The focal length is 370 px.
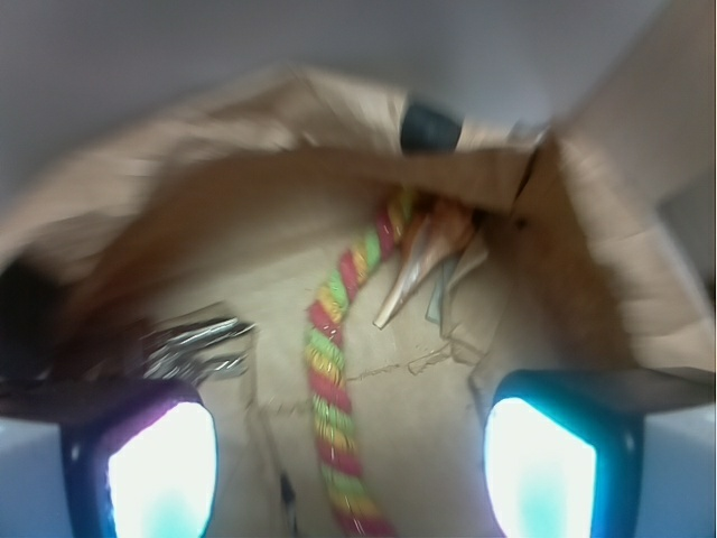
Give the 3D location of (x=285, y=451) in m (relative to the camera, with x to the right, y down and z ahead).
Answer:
(-0.026, 0.082, 0.169)

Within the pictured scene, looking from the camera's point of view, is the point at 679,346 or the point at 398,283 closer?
the point at 679,346

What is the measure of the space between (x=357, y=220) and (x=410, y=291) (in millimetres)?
47

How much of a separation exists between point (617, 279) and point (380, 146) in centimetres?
8.8

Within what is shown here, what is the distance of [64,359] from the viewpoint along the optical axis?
0.167 meters

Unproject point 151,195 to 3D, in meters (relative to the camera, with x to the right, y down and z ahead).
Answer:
(-0.069, -0.029, 0.133)

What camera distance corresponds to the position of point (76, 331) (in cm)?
17.2

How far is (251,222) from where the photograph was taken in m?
0.183

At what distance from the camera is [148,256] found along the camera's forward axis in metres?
0.170

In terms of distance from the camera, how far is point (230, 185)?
6.18 inches

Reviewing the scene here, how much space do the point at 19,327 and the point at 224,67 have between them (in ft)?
0.356

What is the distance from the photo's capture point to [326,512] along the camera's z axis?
162mm

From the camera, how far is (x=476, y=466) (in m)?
0.176

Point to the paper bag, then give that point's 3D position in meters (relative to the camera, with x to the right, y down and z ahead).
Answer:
(280, 202), at (-0.029, -0.035, 0.181)

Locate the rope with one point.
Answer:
(328, 392)

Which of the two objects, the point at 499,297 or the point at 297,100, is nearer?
the point at 297,100

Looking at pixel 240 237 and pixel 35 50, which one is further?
pixel 240 237

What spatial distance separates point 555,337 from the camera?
0.633 ft

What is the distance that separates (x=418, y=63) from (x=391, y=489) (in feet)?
0.635
